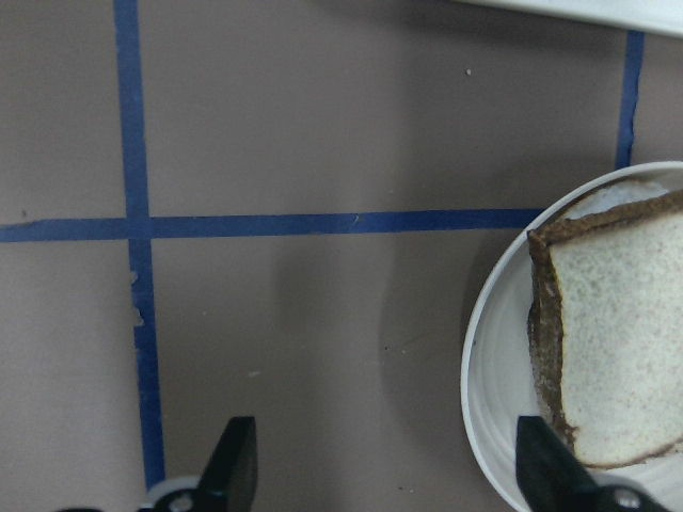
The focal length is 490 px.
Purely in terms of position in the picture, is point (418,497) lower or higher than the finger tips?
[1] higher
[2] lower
2
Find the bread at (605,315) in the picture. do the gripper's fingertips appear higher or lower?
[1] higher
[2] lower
2
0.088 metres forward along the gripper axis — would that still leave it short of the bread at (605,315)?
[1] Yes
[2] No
2
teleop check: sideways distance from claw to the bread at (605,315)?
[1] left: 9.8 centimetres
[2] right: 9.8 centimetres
2
